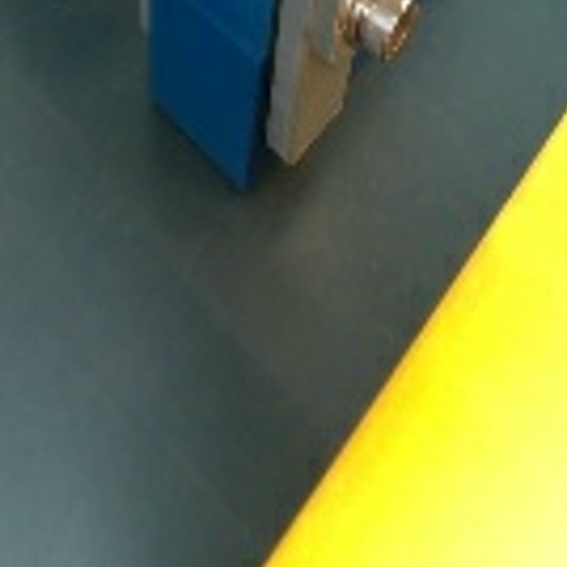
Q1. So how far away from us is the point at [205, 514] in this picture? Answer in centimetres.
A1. 11.9

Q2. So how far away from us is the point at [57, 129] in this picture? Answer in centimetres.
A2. 14.7

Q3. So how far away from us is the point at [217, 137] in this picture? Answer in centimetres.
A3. 14.5

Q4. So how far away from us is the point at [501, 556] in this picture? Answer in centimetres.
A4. 8.6

